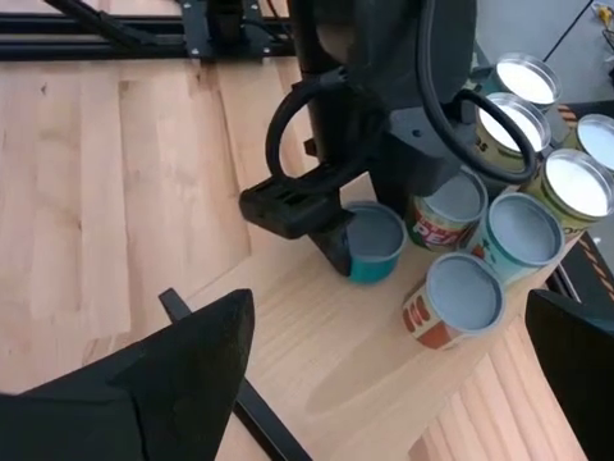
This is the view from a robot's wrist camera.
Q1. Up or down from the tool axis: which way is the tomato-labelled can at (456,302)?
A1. down

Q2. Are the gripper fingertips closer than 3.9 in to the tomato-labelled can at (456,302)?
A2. No

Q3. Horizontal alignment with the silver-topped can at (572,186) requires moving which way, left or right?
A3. right

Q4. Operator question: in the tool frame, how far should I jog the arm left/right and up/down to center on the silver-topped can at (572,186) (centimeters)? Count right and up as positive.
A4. (16.5, -2.6)

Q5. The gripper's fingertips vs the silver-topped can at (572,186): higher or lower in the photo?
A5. Lower

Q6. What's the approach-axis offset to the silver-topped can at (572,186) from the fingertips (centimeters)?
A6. 23.3

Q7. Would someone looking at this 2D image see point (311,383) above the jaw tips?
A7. No

